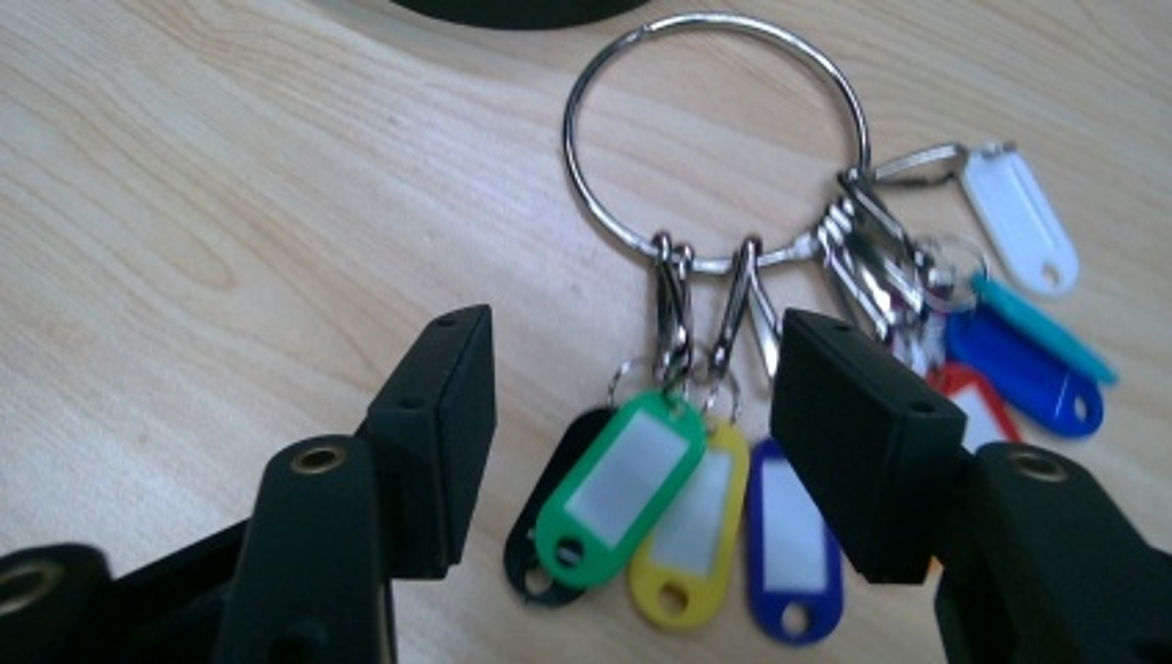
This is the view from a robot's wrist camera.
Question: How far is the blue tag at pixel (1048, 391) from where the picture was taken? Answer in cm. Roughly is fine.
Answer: 15

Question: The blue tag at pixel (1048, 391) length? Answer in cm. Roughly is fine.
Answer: 5

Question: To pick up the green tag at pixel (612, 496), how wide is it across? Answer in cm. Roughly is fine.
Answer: 2

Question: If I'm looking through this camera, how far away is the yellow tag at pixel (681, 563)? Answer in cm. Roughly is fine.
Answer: 13

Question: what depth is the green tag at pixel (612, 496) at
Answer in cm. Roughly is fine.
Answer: 13

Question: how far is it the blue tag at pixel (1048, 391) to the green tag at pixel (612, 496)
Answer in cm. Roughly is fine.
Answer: 12

